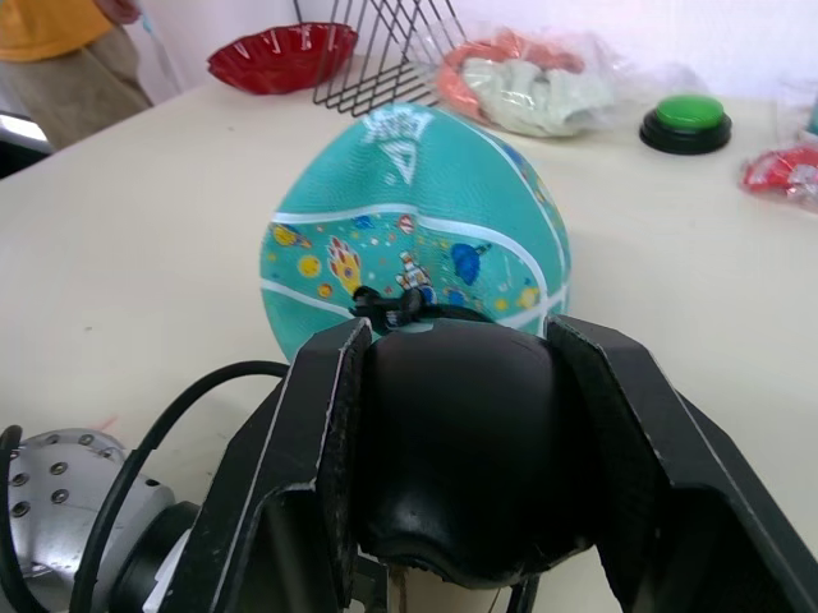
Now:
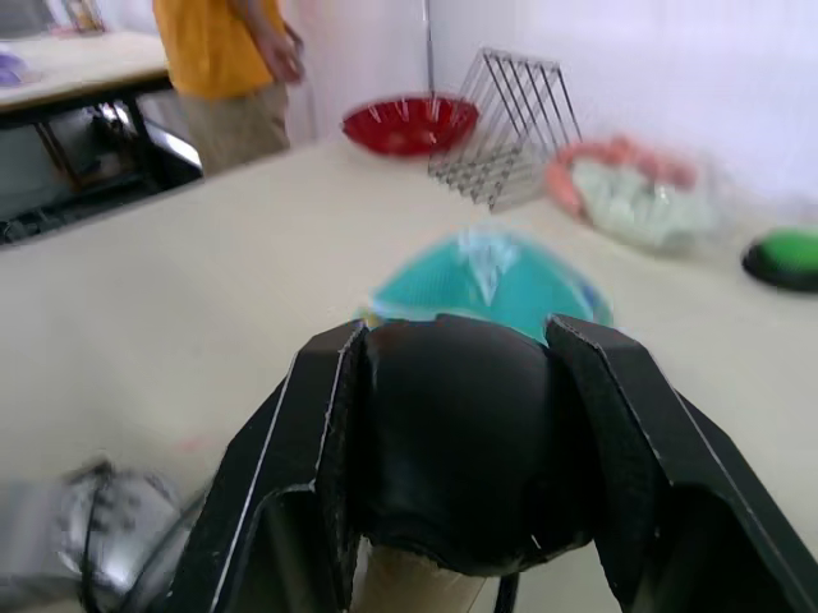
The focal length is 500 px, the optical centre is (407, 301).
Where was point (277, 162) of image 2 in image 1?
[138, 117]
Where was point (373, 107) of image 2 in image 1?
[240, 43]
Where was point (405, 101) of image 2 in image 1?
[274, 32]
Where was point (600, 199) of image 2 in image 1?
[496, 95]
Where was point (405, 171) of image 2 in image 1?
[287, 104]
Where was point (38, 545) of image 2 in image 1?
out of view
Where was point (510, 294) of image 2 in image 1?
[432, 166]
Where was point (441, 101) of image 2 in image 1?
[311, 25]
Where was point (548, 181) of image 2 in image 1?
[440, 87]
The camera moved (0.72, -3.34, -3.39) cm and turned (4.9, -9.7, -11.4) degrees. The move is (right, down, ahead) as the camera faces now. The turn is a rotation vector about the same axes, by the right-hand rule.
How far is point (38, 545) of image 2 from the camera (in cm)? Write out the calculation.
Match in image 1: out of view, so can't triangulate
Depth by eye ~ 24.4 cm
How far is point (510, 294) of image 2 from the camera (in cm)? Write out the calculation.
Match in image 1: (432, 166)
Lens distortion: small
Corrected for the turn = (432, 166) rotated by (-4.9, 9.7, 11.4) degrees = (539, 224)
Disparity in y = 224 - 294 = -70 px
Pixels from centre = 224 - 301 = -77 px
Depth = (focal length * move down - pixels from centre * move ahead) / disparity = (500 * (-3.34) - (-77) * (-3.39)) / (-70) = (-1670 - 261.03) / (-70) = -1931.03 / (-70) = 27.6 cm
